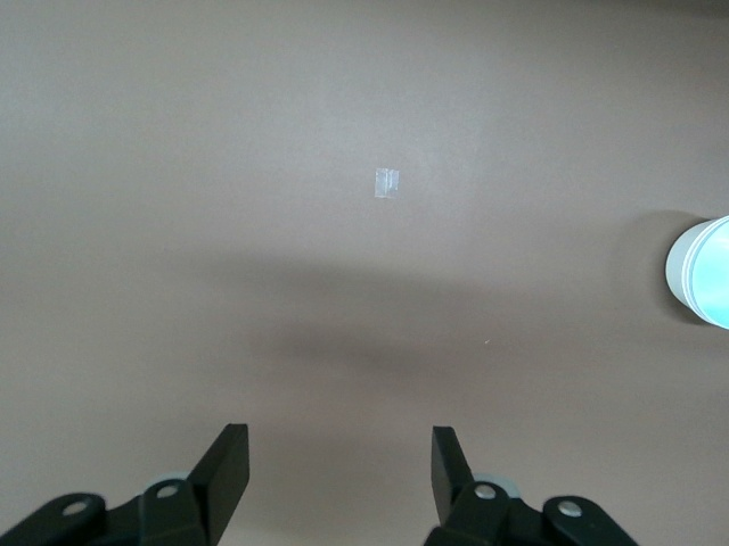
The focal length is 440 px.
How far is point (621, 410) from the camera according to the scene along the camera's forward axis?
51.0 centimetres

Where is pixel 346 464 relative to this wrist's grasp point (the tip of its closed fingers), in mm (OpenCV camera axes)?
(-15, 159, 357)

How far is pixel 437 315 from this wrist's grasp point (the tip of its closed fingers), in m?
0.338

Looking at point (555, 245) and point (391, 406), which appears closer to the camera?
point (555, 245)

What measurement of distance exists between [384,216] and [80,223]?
328 mm

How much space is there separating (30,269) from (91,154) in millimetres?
147

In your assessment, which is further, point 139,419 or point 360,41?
point 139,419

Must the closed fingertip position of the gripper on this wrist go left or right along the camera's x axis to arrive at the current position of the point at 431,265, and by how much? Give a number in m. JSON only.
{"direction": "right", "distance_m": 0.079}

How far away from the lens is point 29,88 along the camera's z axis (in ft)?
1.471

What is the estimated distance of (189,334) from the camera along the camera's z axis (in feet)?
1.620

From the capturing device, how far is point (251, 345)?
0.496 meters

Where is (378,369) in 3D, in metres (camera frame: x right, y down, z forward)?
(0.012, 0.103, 0.501)

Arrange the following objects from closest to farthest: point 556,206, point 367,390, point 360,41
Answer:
point 360,41 → point 556,206 → point 367,390

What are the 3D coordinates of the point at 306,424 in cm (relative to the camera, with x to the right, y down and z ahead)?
(-7.1, 17.1, 51.3)

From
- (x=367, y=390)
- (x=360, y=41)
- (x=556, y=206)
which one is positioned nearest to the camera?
(x=360, y=41)

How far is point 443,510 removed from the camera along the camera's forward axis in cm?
13.2

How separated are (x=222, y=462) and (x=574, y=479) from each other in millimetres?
525

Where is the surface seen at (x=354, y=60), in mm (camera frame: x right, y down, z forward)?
(-13, -220, 444)

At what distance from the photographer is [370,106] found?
0.452m

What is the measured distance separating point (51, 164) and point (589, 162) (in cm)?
56.6

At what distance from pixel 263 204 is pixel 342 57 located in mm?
169

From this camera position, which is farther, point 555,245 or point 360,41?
point 555,245

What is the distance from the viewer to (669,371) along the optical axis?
0.502 metres

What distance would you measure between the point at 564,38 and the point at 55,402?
0.684 metres

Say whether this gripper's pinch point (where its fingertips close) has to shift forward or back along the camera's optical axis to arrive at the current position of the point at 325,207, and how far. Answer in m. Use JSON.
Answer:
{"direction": "forward", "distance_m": 0.305}

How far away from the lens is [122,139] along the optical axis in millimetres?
457

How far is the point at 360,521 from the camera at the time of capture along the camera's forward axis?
53.5 cm
